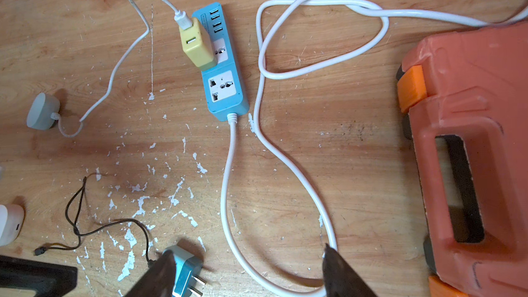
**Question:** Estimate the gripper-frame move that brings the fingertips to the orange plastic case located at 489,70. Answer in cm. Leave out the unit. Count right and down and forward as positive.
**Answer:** [20.7, -5.7, 12.8]

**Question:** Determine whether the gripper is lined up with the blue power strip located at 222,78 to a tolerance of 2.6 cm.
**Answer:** No

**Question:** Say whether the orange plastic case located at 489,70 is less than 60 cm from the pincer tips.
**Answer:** Yes

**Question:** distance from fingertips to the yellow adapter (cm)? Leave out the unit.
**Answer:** 23.0

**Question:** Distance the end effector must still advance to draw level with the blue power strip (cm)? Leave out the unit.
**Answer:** 22.1

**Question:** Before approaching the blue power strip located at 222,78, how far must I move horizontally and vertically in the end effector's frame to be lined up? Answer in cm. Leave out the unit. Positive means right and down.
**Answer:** [-3.9, -3.2]

